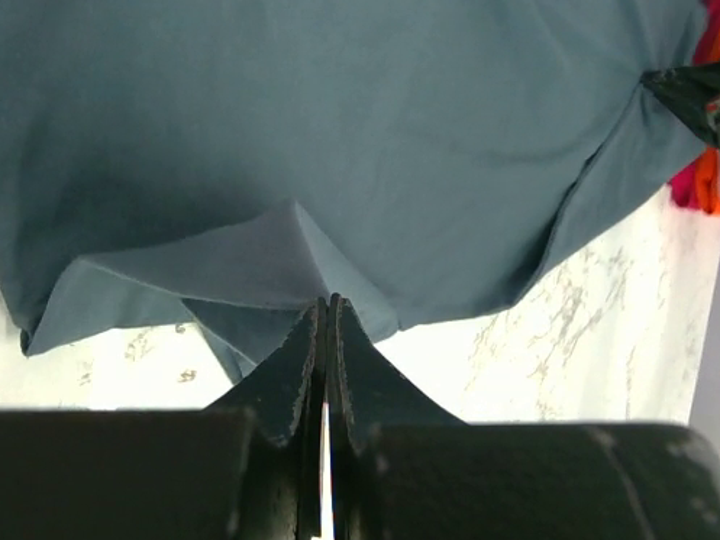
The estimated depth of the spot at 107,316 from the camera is twenty-four centimetres.
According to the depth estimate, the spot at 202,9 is twenty-five centimetres from the camera.
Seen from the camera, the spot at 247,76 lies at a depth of twenty-seven centimetres.
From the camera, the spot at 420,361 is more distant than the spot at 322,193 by eight centimetres.
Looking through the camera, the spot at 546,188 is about forty-four centimetres away.
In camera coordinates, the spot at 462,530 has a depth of three centimetres.
